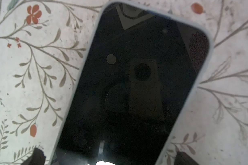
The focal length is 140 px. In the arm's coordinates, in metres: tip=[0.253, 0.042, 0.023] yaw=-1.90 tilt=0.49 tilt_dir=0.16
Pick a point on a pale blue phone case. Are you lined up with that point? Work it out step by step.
Pale blue phone case: pixel (204, 65)
Where the gripper would land: (111, 155)
Error right in the picture ≈ 0.061 m
Error up in the picture ≈ 0.061 m
Picture right, in the arm's axes = (cos(yaw), sin(yaw)) = (cos(-1.90), sin(-1.90)) = (-0.323, -0.946)
Picture up, in the arm's axes = (-sin(yaw), cos(yaw)) = (0.946, -0.323)
Move = error right × picture right + error up × picture up = 0.061 × (-0.323, -0.946) + 0.061 × (0.946, -0.323) = (0.038, -0.077) m
Goal = tip + move = (0.253, 0.042) + (0.038, -0.077) = (0.291, -0.035) m
Distance to move = √(0.038² + (-0.077)²) = 0.086 m
Lined up (within 0.02 m)? 0.086 ≥ 0.02, so no
